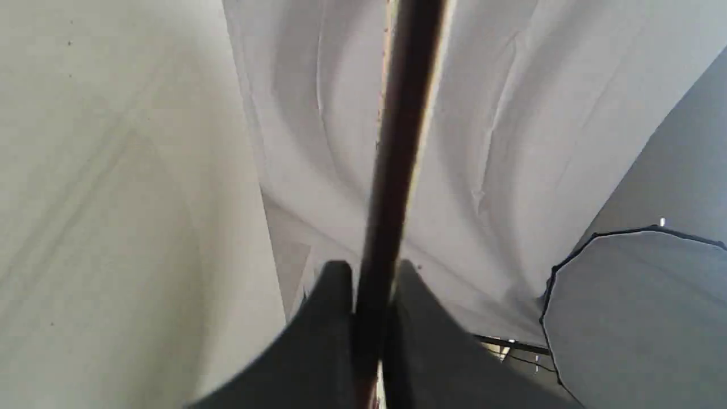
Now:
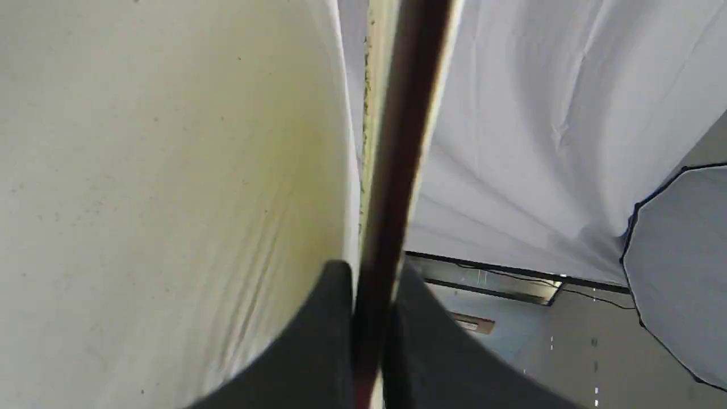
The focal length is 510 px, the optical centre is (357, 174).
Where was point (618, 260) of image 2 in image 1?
[538, 321]
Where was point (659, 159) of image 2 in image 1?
[567, 225]
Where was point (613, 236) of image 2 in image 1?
[533, 297]
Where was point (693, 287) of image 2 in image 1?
[605, 346]
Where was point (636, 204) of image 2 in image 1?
[553, 267]
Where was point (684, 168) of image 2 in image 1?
[594, 234]
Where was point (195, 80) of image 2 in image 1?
[100, 120]
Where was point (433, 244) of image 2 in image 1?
hidden
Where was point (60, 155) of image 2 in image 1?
[11, 152]
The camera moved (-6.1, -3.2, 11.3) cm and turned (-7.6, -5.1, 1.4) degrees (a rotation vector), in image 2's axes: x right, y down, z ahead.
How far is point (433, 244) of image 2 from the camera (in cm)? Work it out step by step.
Match in image 1: hidden, so can't triangulate
Depth: about 246.5 cm
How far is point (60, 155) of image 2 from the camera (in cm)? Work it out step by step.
Match in image 1: (11, 152)
Lens distortion: small
Corrected for the turn = (11, 152) rotated by (7.6, 5.1, -1.4) degrees = (69, 94)
Disparity in y = 94 - 155 = -61 px
Pixels from centre = 94 - 174 = -80 px
Depth = (focal length * move down - pixels from centre * move ahead) / disparity = (510 * (-3.2) - (-80) * 11.3) / (-61) = (-1632 - (-904)) / (-61) = -728 / (-61) = 11.9 cm
